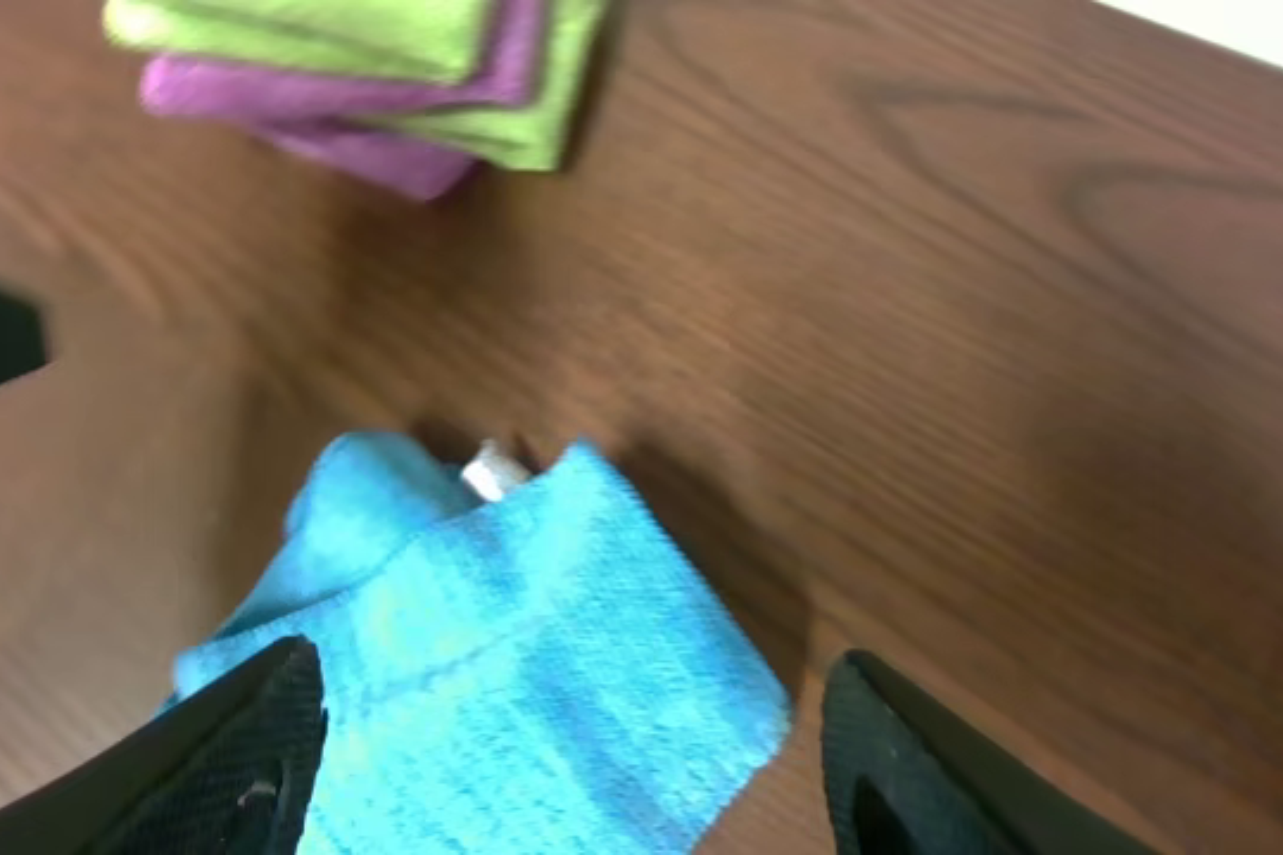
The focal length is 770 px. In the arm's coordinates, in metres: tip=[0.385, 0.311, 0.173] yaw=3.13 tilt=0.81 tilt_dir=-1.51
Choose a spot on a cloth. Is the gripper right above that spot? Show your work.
Cloth: at (559, 704)
Going straight down, the gripper lands at: (604, 720)
Offset right in the picture: about -0.012 m
Offset up in the picture: about 0.004 m
Picture right, in the arm's axes = (cos(yaw), sin(yaw)) = (cos(3.13), sin(3.13)) = (-1.000, 0.012)
Picture up, in the arm's axes = (-sin(yaw), cos(yaw)) = (-0.012, -1.000)
Move = offset right * picture right + offset up * picture up = -0.012 * (-1.000, 0.012) + 0.004 * (-0.012, -1.000) = (0.012, -0.004) m
Goal = tip + move = (0.385, 0.311) + (0.012, -0.004) = (0.397, 0.307) m
Length of the move = sqrt(0.012^2 + (-0.004)^2) = 0.013 m
Lined up (within 0.02 m)? 0.013 < 0.02, so yes
